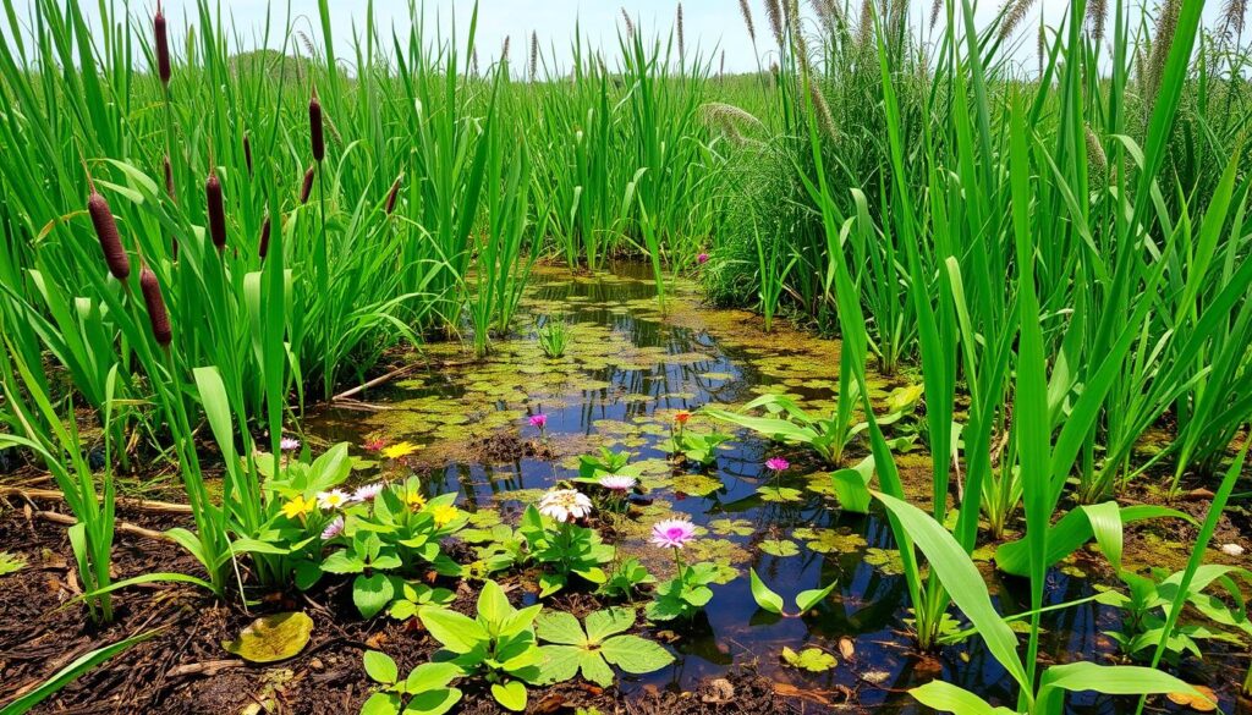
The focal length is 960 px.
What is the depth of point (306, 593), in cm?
120.4
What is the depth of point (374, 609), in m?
1.15
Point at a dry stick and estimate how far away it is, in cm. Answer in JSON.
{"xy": [117, 526], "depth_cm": 126.8}
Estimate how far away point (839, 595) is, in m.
1.21
